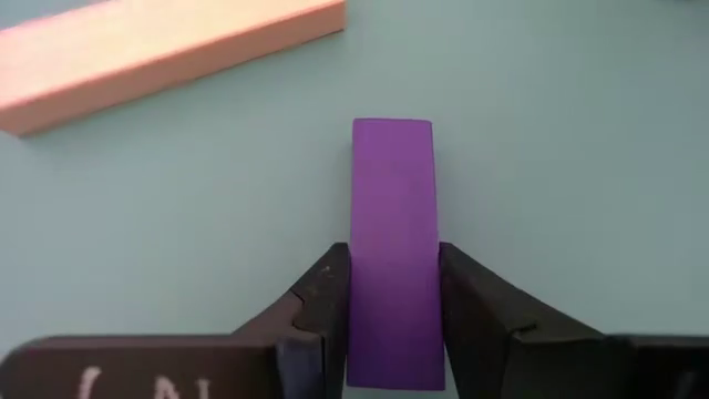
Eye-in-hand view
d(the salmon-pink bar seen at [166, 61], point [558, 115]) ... 13.7 centimeters
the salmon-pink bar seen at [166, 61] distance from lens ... 11.7 centimeters
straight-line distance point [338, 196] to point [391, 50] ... 6.0 centimeters
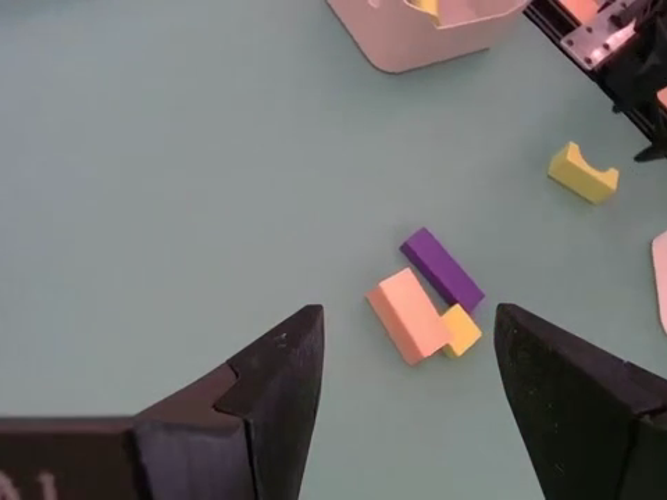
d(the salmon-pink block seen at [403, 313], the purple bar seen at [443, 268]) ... 6.4 centimeters
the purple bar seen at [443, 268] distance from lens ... 35.4 centimeters
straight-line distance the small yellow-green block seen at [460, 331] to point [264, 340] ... 27.3 centimeters
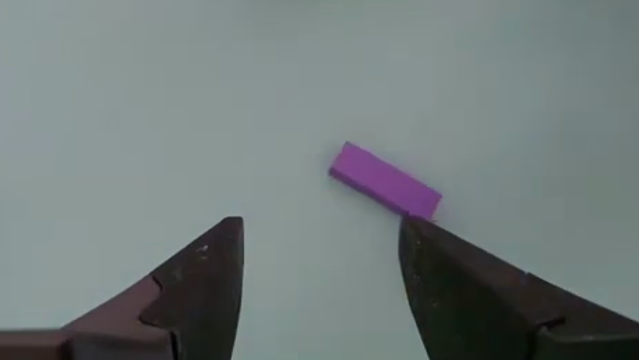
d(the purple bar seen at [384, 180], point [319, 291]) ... 8.7 centimeters
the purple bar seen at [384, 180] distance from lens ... 31.5 centimeters
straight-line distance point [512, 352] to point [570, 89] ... 36.7 centimeters
